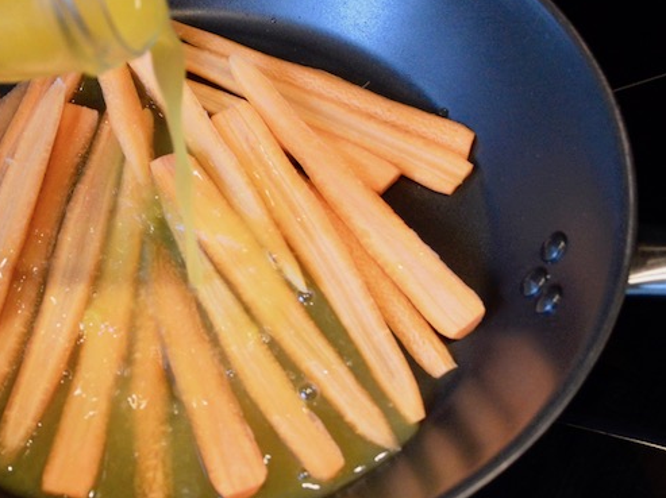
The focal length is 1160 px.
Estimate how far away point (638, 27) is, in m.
0.46
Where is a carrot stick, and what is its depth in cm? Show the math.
Pixel: (62, 294)
Opposite edges: (8, 459), (108, 114)
Apparent size = sqrt((108 - 8)^2 + (459 - 114)^2) = 359 px
Actual size ≈ 11.5 cm
Depth = focal length * actual size / apparent size = 1160 * 11.5 / 359 = 37.2 cm
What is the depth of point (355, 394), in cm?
35.3
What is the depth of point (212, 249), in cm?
38.1
